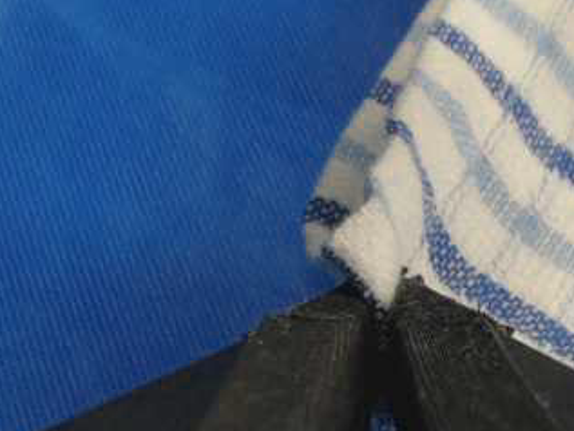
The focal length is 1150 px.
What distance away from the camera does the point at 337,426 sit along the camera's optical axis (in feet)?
0.381

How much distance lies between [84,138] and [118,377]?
0.045 m

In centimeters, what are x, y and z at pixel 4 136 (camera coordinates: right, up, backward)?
(-5.0, 1.4, -21.1)

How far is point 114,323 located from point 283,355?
0.269ft

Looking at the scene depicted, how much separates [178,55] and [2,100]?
0.033m

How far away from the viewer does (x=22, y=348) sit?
0.197 m

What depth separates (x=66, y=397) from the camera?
19.5cm

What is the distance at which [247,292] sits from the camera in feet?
0.664

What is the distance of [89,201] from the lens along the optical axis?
207 mm

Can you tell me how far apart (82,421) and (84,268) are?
10.1cm

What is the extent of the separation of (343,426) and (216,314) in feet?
0.266

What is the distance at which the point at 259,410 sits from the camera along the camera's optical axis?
106 millimetres

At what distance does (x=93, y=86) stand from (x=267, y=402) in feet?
0.393

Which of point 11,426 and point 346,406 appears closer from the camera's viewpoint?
point 346,406

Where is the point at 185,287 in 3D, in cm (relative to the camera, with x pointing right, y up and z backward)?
(-1.8, -1.2, -20.2)

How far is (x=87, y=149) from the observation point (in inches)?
8.28

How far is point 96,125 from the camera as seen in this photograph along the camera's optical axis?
21.2 centimetres

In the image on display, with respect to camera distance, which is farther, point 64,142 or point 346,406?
point 64,142

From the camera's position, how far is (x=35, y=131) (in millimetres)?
211

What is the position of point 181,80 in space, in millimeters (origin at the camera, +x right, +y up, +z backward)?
(-19, 25, -216)

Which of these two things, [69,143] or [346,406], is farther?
[69,143]
